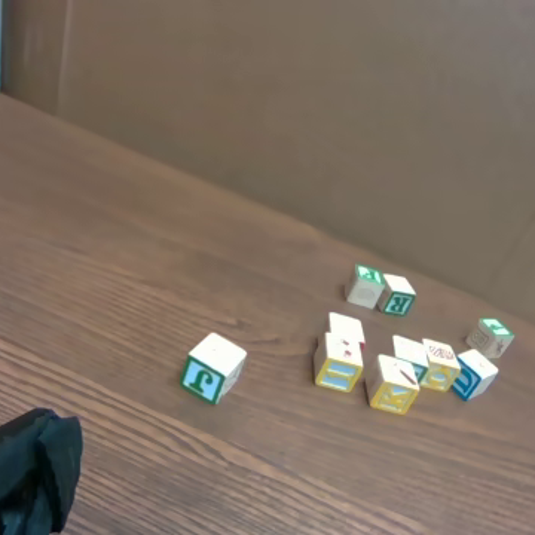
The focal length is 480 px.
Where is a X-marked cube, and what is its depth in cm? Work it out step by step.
Position in the image: (336, 361)
Opposite edges: (330, 387), (345, 339)
Apparent size = sqrt((345 - 330)**2 + (387 - 339)**2) = 50 px
Physical size ~ 3.9 cm
Distance = focal length * physical size / apparent size = 480 * 3.9 / 50 = 37.4 cm
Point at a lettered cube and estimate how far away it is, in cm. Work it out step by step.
Position in the image: (393, 388)
Opposite edges: (366, 377), (417, 394)
Apparent size = sqrt((417 - 366)**2 + (394 - 377)**2) = 54 px
Physical size ~ 4.1 cm
Distance = focal length * physical size / apparent size = 480 * 4.1 / 54 = 36.4 cm
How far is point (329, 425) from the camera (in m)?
0.343
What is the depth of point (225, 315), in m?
0.407
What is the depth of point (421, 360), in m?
0.400
